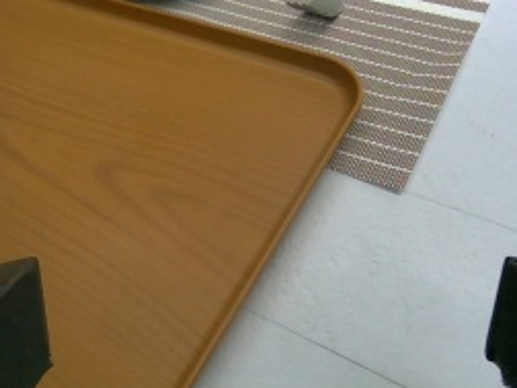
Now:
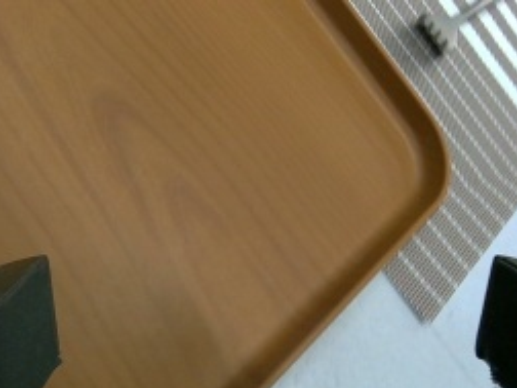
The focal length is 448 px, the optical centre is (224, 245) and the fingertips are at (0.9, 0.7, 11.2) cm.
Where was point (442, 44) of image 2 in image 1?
[334, 14]
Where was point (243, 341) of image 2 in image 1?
[240, 260]
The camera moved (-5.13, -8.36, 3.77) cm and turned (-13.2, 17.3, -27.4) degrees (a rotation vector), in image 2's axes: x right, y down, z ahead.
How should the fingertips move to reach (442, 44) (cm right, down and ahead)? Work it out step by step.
Match in image 1: (334, 14)
Lens distortion: small
With the camera's turn undone = (334, 14) rotated by (13.2, -17.3, 27.4) degrees = (332, -56)
Shift in x = 332 - 442 = -110 px
Pixels from centre = 332 - 224 = 108 px
Depth = (focal length * move right - pixels from centre * move ahead) / shift = (448 * (-5.13) - 108 * 3.77) / (-110) = (-2298.24 - 407.16) / (-110) = -2705.4 / (-110) = 24.6 cm
Right of the camera ~ 12.1 cm
Down from the camera ~ -11.2 cm
From the fingertips = (right, down, depth) - fingertips = (12.1, -11.2, 24.6) - (0.9, 0.7, 11.2) = (11.2, -11.9, 13.4) cm
Between the fingers? no
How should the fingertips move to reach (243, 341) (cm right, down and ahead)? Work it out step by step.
Match in image 1: (240, 260)
Lens distortion: small
With the camera's turn undone = (240, 260) rotated by (13.2, -17.3, 27.4) degrees = (122, 130)
Shift in y = 130 - 341 = -211 px
Pixels from centre = 130 - 245 = -115 px
Depth = (focal length * move down - pixels from centre * move ahead) / shift = (448 * (-8.36) - (-115) * 3.77) / (-211) = (-3745.28 - (-433.55)) / (-211) = -3311.73 / (-211) = 15.7 cm
Right of the camera = (x - centre x) * depth / focal length = (243 - 224) * 15.7 / 448 = 0.7 cm
Down from the camera = (y - centre y) * depth / focal length = (341 - 245) * 15.7 / 448 = 3.4 cm
From the fingertips = (right, down, depth) - fingertips = (0.7, 3.4, 15.7) - (0.9, 0.7, 11.2) = (-0.2, 2.7, 4.5) cm
Between the fingers? no
